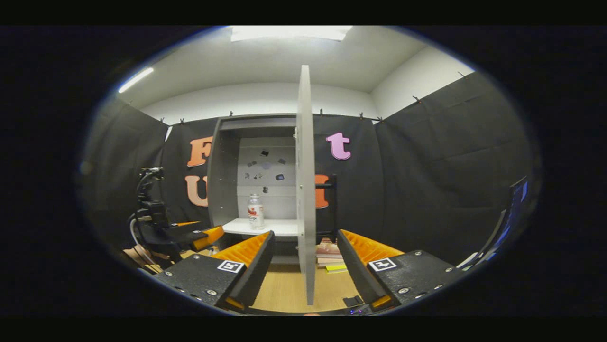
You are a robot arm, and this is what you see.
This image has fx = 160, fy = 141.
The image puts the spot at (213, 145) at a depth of 10.3 inches.
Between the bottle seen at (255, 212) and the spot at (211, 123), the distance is 21.2 inches.
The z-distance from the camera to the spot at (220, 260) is 2.5 inches.
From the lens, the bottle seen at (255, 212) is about 11.6 inches away.
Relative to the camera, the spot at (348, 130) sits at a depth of 22.1 inches.
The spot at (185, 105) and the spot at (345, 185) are 58.7 inches apart.
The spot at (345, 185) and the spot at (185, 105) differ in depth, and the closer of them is the spot at (345, 185).
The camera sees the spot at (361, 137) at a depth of 22.2 inches.
